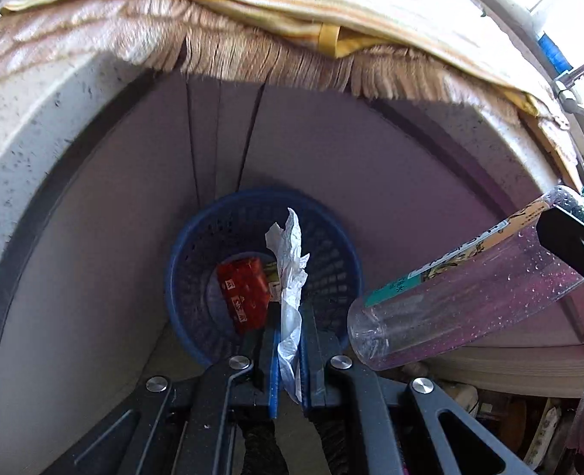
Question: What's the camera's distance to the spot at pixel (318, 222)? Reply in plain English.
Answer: The camera sees the spot at pixel (318, 222) at a depth of 14.7 inches.

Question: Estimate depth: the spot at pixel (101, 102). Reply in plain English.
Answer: The spot at pixel (101, 102) has a depth from the camera of 3.4 inches.

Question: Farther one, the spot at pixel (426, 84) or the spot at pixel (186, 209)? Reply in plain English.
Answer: In terms of distance to the camera, between the spot at pixel (426, 84) and the spot at pixel (186, 209) the larger belongs to the spot at pixel (186, 209).

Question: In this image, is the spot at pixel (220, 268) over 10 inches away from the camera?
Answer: yes

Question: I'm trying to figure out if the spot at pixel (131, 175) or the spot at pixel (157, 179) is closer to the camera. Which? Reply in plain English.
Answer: Comparing how far the spot at pixel (131, 175) and the spot at pixel (157, 179) are from the camera, the nearer is the spot at pixel (131, 175).

